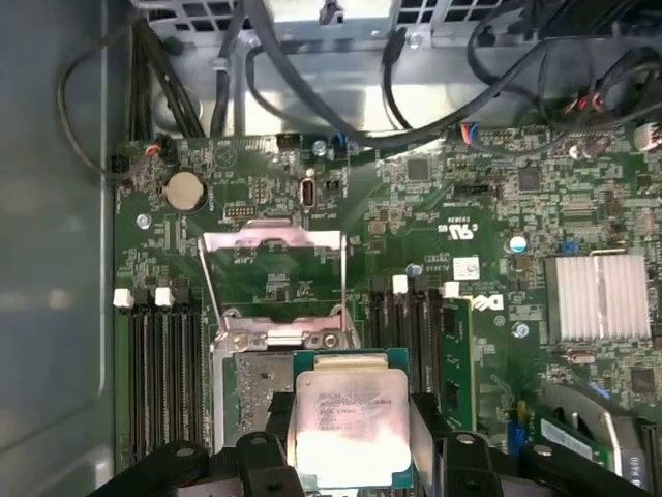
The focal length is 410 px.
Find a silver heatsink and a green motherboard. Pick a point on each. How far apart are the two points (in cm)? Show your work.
Silver heatsink: pixel (596, 292), depth: about 20.1 cm
Green motherboard: pixel (442, 214), depth: about 21.4 cm
Difference across the image: about 8.3 cm
Depth difference = 21.4 - 20.1 = 1.3 cm
Total distance = sqrt(difference across the image^2 + depth difference^2) = sqrt(8.3^2 + 1.3^2) = 8.4 cm
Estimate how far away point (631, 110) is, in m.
0.22
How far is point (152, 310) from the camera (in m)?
0.21
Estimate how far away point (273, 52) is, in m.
0.15
